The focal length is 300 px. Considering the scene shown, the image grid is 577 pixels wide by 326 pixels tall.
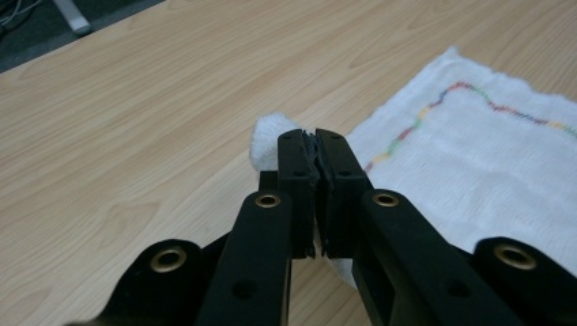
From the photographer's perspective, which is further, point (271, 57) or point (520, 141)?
point (271, 57)

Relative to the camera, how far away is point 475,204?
176 mm

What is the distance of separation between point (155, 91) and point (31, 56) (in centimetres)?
143.7

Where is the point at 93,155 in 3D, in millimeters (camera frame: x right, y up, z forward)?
(-129, 5, 193)

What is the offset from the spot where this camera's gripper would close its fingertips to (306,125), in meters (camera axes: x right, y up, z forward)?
(0.003, 0.028, 0.095)

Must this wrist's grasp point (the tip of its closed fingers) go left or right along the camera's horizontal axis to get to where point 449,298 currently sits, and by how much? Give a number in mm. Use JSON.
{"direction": "right", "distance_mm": 17}

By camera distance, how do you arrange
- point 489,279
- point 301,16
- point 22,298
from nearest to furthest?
1. point 489,279
2. point 22,298
3. point 301,16

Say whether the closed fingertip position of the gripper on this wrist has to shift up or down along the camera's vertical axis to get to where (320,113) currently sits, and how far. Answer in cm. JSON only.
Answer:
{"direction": "up", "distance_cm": 3.8}

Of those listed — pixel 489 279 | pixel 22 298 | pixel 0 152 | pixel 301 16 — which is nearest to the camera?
pixel 489 279

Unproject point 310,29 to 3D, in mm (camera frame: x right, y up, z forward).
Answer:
(20, 119, 262)

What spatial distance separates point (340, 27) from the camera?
26.2 centimetres

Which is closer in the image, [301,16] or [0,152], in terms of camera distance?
[0,152]

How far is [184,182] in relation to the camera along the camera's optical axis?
0.184 metres

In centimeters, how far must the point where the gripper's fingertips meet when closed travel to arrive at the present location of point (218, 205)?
8.5

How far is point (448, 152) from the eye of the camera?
0.195 meters

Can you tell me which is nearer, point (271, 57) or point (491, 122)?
point (491, 122)

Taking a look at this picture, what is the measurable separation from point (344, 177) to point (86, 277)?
0.504 feet

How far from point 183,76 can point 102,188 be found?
0.336ft

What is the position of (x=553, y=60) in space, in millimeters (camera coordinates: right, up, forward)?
(217, 85, 241)

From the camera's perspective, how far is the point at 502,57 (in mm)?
243

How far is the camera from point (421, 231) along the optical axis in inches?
2.55

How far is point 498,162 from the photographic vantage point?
191 mm

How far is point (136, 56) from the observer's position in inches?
9.58

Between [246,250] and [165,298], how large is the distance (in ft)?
0.055

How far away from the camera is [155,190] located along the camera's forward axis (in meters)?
0.181

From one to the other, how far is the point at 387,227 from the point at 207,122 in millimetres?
168

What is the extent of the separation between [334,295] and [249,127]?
119mm
